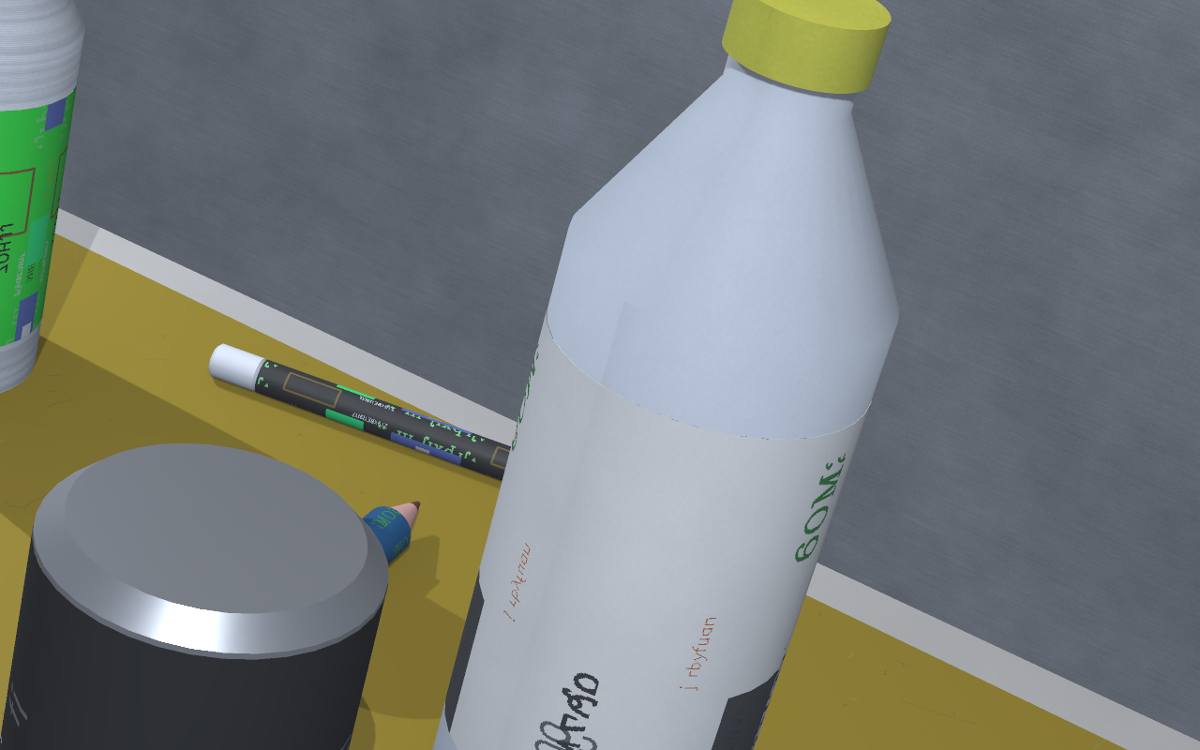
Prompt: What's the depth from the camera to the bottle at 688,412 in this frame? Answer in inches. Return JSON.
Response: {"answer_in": 17.8}

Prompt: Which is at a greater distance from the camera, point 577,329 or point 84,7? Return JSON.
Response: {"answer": "point 84,7"}

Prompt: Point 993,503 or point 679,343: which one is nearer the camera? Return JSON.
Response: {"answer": "point 679,343"}

